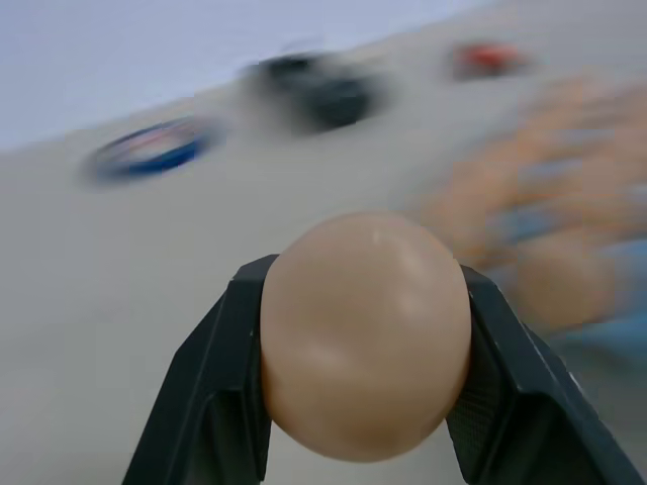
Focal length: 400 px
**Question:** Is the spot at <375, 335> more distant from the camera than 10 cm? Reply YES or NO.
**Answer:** NO

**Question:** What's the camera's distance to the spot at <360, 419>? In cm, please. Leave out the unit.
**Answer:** 6.1

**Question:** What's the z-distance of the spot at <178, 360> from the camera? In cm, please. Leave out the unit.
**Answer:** 6.2

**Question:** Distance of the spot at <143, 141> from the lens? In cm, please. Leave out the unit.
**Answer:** 46.0

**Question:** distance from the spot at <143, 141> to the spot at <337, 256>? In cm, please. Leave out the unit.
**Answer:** 46.2

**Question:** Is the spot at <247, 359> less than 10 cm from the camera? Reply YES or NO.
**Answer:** YES

